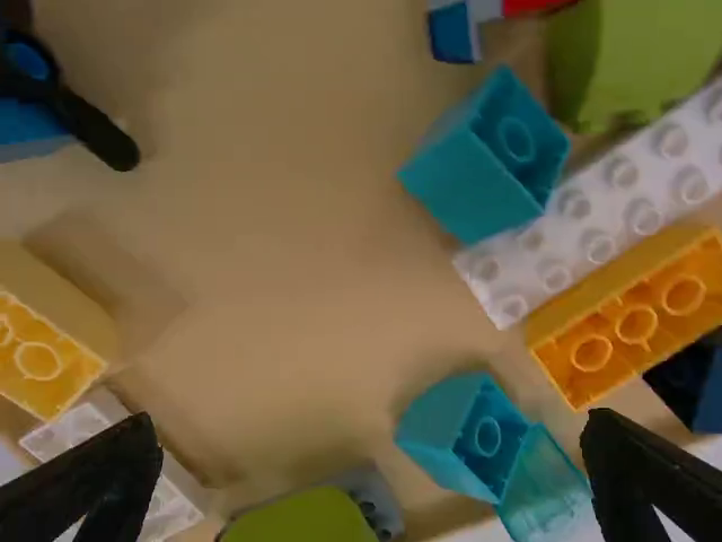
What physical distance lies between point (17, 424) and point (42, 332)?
5.5 centimetres

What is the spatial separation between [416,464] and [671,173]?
0.463 feet

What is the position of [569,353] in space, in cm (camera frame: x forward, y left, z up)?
(14.3, -6.5, -2.6)

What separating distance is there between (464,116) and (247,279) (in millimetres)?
87

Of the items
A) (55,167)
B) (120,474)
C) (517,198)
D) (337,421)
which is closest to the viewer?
(120,474)

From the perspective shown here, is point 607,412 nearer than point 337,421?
Yes

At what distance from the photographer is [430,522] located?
192 mm

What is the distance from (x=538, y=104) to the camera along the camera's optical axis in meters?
0.124

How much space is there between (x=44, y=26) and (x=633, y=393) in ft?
0.773

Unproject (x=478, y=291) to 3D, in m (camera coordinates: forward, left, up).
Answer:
(0.146, -0.036, -0.005)

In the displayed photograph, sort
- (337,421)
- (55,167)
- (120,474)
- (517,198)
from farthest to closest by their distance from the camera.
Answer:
(337,421), (55,167), (517,198), (120,474)

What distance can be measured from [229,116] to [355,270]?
0.063 m

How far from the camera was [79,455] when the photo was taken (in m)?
0.072

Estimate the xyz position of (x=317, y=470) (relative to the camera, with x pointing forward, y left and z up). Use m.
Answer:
(0.181, 0.022, -0.080)

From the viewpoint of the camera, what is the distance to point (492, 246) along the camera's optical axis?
14.1 centimetres

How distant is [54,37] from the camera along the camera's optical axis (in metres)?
0.125

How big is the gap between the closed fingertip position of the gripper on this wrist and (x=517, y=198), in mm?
70

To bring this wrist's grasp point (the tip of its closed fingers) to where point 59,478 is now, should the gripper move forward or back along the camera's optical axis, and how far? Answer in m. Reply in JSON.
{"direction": "back", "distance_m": 0.029}

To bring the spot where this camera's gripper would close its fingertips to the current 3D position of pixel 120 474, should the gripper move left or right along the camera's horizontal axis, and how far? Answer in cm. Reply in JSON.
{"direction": "left", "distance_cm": 4.7}

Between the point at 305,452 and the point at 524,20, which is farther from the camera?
the point at 305,452

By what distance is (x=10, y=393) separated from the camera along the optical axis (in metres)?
0.136

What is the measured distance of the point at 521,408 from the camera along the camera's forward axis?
17.6 cm

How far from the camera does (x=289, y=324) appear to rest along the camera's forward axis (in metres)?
0.158

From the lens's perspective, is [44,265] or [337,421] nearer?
[44,265]

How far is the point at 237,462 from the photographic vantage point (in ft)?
0.583

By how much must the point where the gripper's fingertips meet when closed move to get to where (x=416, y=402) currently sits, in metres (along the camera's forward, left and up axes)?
(0.076, -0.017, -0.015)

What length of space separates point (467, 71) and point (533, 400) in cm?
12.4
